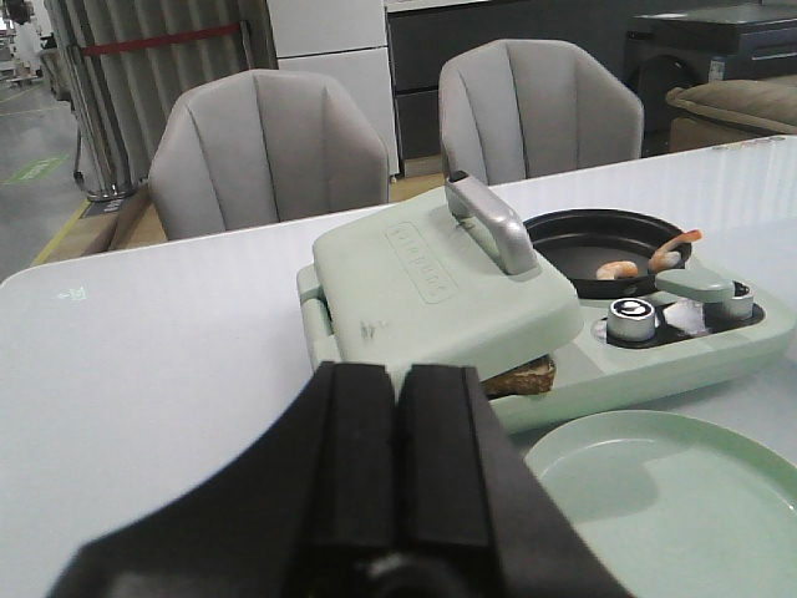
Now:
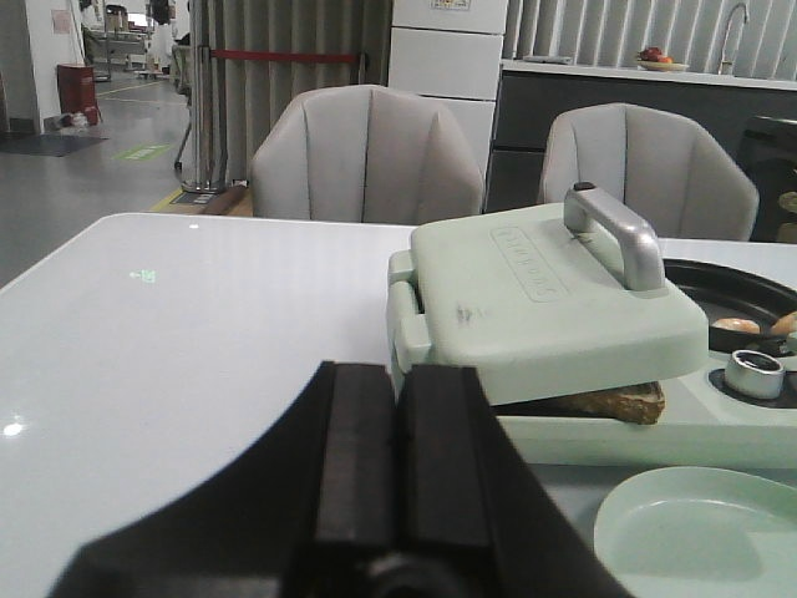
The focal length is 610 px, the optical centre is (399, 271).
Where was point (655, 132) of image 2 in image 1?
[538, 63]
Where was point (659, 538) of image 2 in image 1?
[570, 488]
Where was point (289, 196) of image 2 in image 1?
[195, 201]
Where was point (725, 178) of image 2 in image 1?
[609, 96]
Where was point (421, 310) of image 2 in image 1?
[332, 330]
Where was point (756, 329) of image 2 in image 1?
[634, 269]
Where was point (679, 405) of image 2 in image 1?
[571, 366]
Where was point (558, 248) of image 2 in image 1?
[445, 239]
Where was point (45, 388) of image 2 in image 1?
out of view
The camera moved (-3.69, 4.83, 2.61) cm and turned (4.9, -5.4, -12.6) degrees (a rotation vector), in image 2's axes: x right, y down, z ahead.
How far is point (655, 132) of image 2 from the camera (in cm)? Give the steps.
Same point in image 1: (538, 63)
Lens distortion: small
With the camera's turn undone = (538, 63) rotated by (-4.9, 5.4, 12.6) degrees = (633, 156)
Disparity in y = 156 - 132 = 24 px
Pixels from centre = 156 - 271 = -115 px
Depth = (focal length * move down - pixels from centre * move ahead) / disparity = (610 * 4.83 - (-115) * 2.61) / 24 = (2946.3 - (-300.15)) / 24 = 3246.45 / 24 = 135.3 cm
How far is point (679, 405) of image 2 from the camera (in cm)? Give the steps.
Same point in image 1: (571, 366)
Lens distortion: small
With the camera's turn undone = (571, 366) rotated by (-4.9, 5.4, 12.6) degrees = (606, 468)
Disparity in x = 606 - 679 = -73 px
Pixels from centre = 606 - 399 = 207 px
Depth = (focal length * move right - pixels from centre * move ahead) / disparity = (610 * (-3.69) - 207 * 2.61) / (-73) = (-2250.9 - 540.27) / (-73) = -2791.17 / (-73) = 38.2 cm
